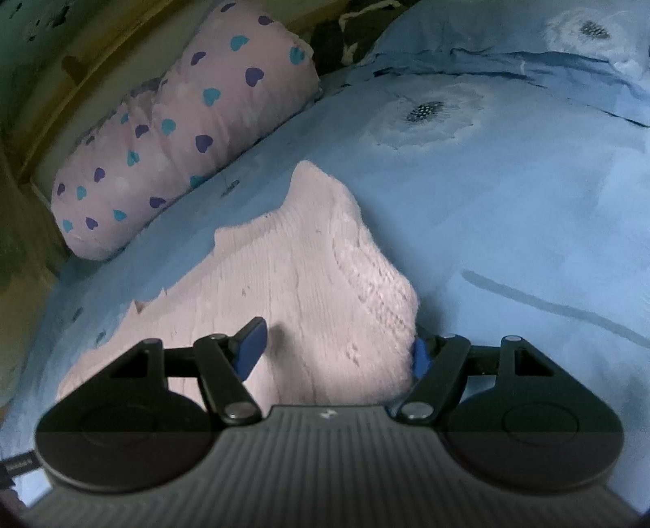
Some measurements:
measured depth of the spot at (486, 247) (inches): 6.1
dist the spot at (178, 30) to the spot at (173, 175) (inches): 31.9
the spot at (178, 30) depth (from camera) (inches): 34.4
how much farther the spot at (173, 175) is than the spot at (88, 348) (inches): 9.2
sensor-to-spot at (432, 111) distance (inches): 12.4
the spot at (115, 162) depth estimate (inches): 23.3
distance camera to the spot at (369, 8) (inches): 31.5
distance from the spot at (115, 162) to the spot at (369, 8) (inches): 37.2
